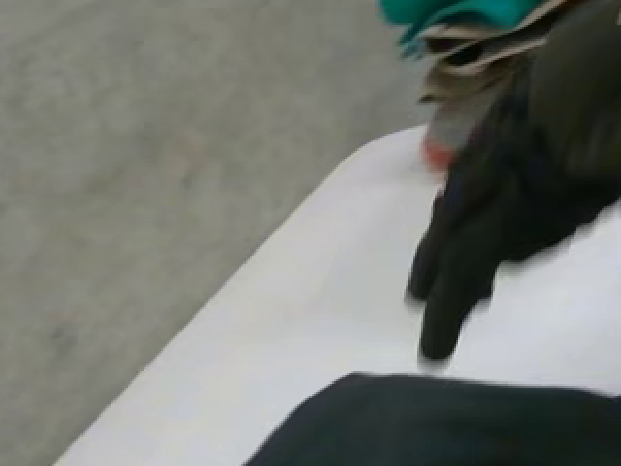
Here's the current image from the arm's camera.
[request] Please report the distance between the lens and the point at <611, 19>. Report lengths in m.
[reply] The point at <611, 19> sits about 0.238m away.
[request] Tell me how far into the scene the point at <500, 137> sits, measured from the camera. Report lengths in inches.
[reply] Close to 10.4in.
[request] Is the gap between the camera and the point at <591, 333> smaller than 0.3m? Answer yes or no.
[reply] no
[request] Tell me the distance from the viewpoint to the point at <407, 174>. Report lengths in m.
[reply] It's about 0.815m away.
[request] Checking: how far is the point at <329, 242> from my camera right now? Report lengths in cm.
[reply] I'd estimate 78.4cm.
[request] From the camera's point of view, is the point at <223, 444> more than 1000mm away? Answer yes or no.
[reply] no
